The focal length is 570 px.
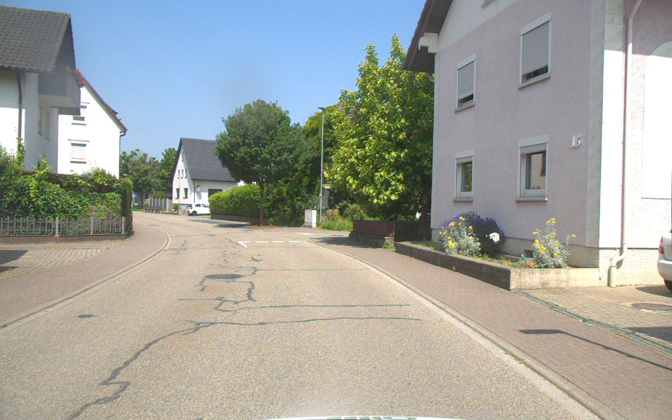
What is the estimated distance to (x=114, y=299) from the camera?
9.65 meters

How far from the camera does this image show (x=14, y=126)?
23.6 meters

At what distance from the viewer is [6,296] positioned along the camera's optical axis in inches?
362

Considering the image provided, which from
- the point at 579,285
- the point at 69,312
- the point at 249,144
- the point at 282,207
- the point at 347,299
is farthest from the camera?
the point at 282,207

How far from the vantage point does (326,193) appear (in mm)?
43336

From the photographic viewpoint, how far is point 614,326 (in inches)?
292

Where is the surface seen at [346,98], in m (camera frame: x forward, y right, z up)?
(24.95, 0.22, 4.57)

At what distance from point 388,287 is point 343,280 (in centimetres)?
141

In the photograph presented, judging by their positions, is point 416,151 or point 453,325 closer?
point 453,325

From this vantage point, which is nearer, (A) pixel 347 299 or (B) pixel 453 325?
(B) pixel 453 325

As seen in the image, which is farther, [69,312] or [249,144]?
[249,144]

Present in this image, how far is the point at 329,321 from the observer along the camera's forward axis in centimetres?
782

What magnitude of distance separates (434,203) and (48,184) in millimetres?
14960

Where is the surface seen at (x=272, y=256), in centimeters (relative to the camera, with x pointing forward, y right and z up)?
(1823, -222, -153)

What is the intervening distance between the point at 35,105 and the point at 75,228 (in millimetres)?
6959

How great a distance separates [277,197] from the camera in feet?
148

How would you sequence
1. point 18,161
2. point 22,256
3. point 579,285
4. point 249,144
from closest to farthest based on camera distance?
point 579,285 → point 22,256 → point 18,161 → point 249,144

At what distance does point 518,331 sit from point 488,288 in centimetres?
374

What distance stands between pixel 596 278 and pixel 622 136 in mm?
2697

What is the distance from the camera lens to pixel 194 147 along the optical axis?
76792 mm

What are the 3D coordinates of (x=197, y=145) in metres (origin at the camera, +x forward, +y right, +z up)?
(77.09, -19.64, 8.00)

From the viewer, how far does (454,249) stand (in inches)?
557

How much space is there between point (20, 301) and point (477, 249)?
32.5 ft
